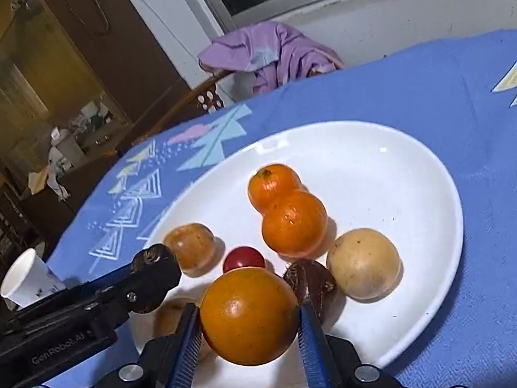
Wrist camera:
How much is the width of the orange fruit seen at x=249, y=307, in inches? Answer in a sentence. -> The orange fruit seen at x=249, y=307 is approximately 1.4 in in width.
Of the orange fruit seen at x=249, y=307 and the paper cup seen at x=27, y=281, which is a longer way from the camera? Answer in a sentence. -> Of the orange fruit seen at x=249, y=307 and the paper cup seen at x=27, y=281, the camera is farther from the paper cup.
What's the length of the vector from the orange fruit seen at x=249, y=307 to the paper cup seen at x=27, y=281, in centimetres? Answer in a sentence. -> The estimated distance from the paper cup seen at x=27, y=281 to the orange fruit seen at x=249, y=307 is 32.1 cm.
